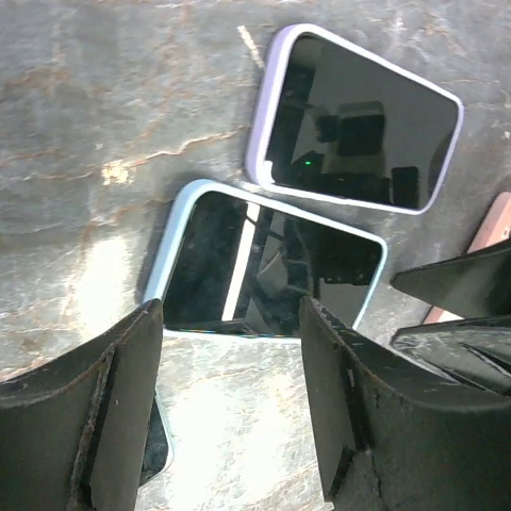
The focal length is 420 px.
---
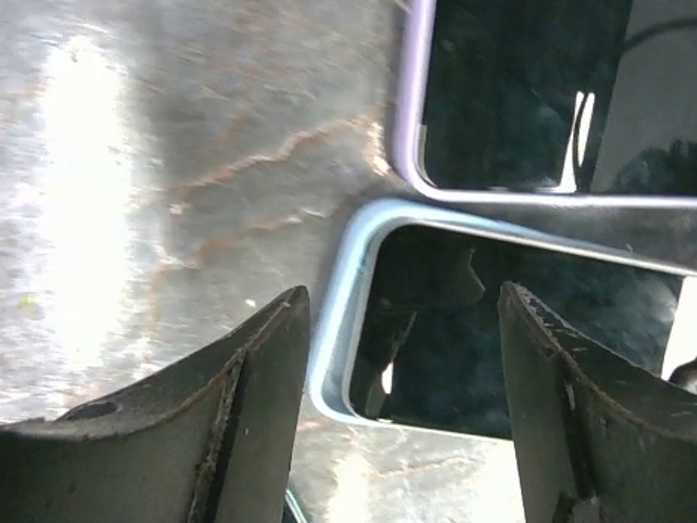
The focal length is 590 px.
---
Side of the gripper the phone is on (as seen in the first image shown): right
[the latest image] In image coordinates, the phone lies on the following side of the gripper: right.
